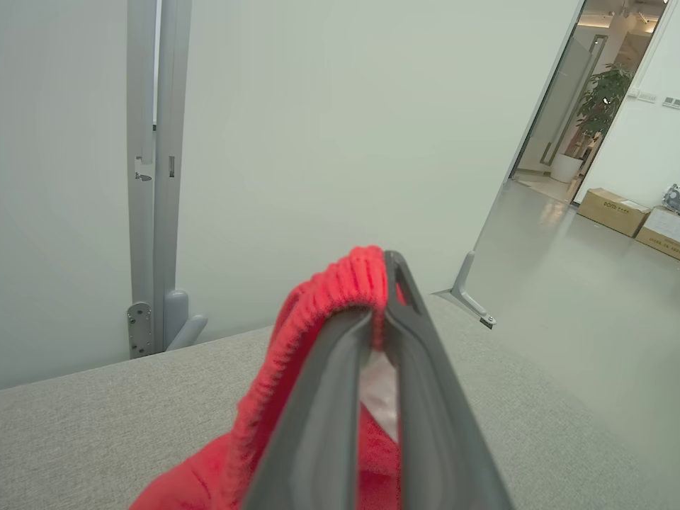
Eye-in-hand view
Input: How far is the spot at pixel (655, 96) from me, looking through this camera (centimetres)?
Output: 293.4 centimetres.
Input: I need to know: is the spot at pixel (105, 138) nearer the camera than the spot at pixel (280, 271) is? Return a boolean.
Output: True
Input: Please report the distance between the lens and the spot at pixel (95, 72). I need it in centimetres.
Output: 45.2 centimetres.
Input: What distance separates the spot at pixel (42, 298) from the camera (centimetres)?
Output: 55.9 centimetres.
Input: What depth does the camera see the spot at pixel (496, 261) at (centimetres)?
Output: 194.9 centimetres.
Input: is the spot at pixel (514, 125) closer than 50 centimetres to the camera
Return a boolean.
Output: False
